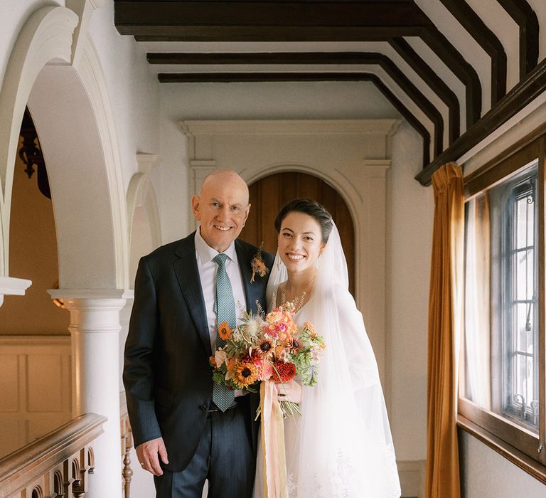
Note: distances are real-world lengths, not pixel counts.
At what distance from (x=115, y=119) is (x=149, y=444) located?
2190mm

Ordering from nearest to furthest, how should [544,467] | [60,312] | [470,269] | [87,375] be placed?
1. [544,467]
2. [87,375]
3. [470,269]
4. [60,312]

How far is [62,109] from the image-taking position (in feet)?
11.0

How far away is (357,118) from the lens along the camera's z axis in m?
5.91

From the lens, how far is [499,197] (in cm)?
399

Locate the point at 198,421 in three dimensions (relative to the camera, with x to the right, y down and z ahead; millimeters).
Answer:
(-272, 632, 2457)

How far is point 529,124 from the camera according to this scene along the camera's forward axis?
3.29 m

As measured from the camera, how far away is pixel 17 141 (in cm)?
229

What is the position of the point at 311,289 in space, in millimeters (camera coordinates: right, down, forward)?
(157, 166, 2721)

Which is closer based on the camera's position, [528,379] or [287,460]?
[287,460]

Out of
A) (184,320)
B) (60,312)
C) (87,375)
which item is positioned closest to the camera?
(184,320)

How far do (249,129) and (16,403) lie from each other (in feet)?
10.3

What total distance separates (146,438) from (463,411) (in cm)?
270

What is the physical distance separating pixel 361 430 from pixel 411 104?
348 cm

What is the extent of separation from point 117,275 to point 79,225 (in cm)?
35

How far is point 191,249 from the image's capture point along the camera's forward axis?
2.59 metres

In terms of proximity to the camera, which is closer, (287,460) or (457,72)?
(287,460)

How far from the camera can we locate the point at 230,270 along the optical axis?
262 centimetres

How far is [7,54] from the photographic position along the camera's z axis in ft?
7.25

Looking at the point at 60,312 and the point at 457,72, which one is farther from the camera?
the point at 60,312

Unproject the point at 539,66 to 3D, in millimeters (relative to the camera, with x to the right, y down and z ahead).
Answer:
(1117, -763, 2803)

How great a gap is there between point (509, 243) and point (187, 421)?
229cm

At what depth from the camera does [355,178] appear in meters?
5.90
